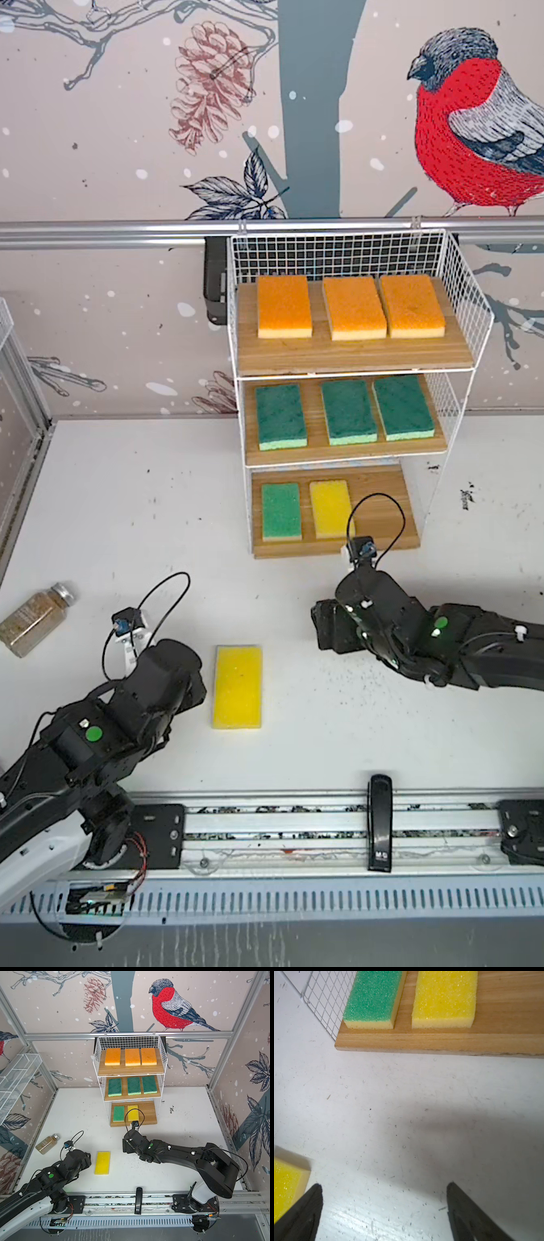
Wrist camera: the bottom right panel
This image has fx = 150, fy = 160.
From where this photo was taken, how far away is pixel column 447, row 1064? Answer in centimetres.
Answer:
About 20.0 cm.
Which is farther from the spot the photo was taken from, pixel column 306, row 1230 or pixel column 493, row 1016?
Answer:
Pixel column 493, row 1016.
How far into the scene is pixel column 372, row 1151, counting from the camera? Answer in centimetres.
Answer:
About 18.0 cm.
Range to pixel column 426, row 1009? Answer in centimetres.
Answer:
About 18.2 cm.
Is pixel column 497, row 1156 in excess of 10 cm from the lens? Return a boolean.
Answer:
True
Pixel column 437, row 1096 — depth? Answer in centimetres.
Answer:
About 19.1 cm.
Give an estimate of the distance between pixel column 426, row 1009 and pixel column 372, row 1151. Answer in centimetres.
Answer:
About 17.1 cm.
